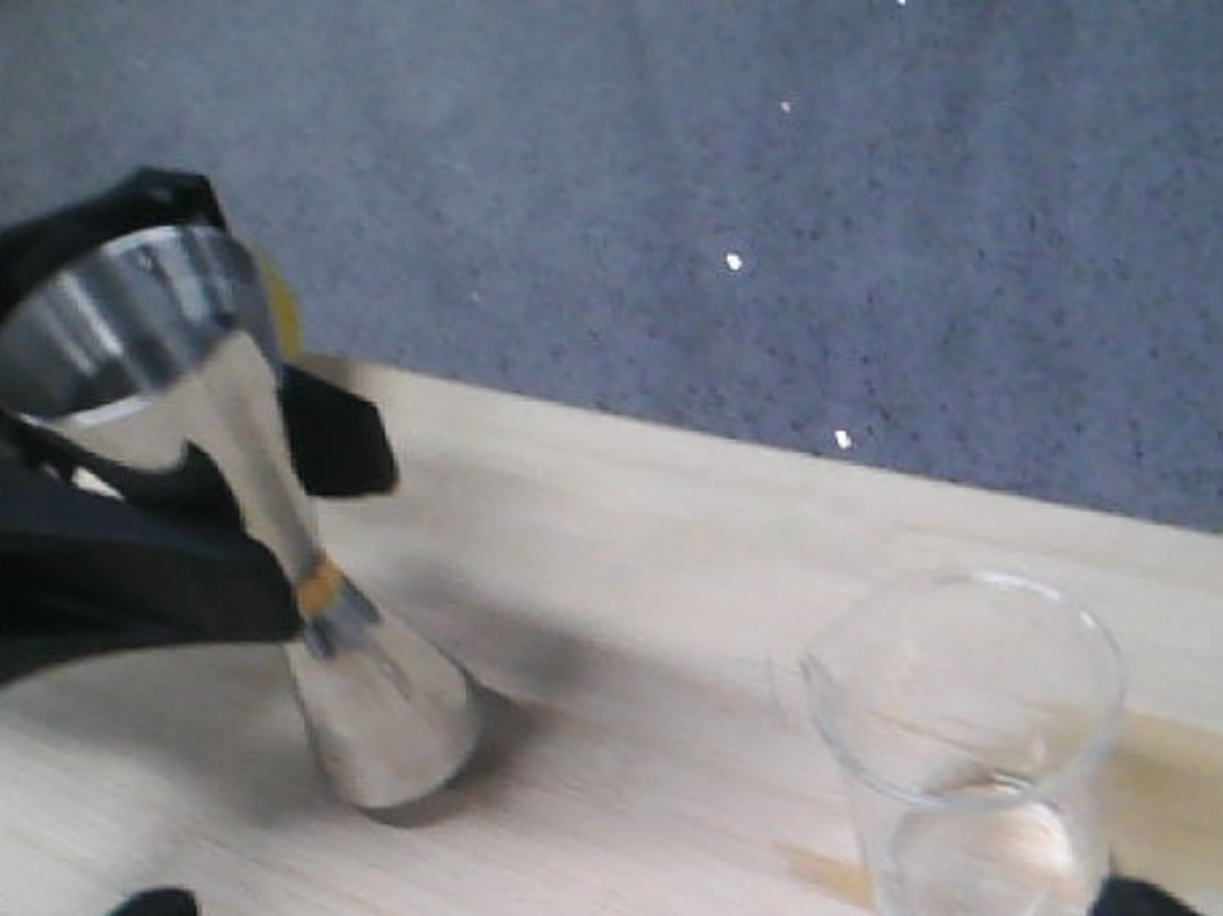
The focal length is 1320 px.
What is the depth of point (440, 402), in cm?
40.2
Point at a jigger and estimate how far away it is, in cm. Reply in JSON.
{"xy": [138, 356], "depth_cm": 22.9}
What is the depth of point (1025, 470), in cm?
35.4
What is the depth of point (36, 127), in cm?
66.1
